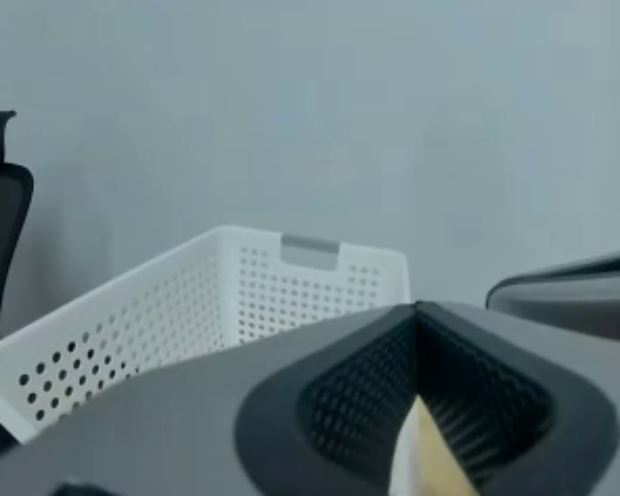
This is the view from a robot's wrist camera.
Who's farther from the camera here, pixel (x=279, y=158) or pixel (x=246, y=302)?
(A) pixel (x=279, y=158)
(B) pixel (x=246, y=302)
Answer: (A)
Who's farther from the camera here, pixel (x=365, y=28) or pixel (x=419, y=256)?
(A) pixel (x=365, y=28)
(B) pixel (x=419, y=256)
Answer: (B)
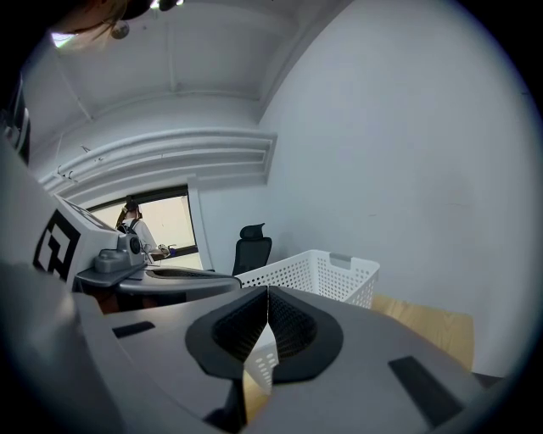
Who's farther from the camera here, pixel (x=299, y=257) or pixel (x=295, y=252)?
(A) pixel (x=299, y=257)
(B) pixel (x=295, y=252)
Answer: (B)
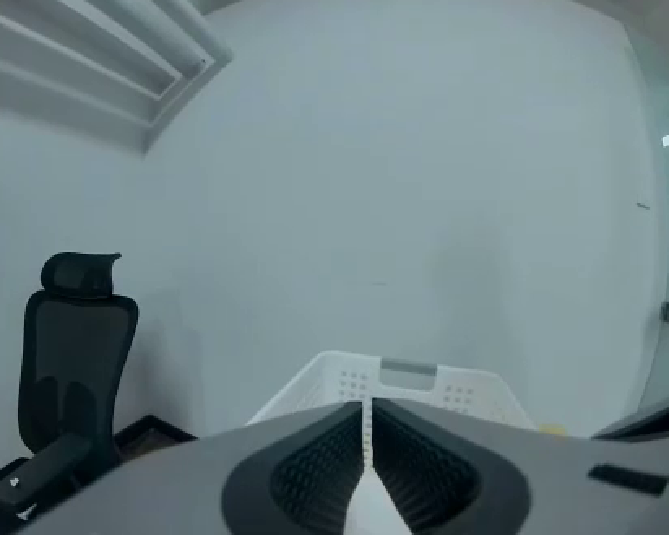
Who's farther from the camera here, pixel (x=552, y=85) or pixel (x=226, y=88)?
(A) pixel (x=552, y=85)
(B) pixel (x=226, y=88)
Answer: (B)
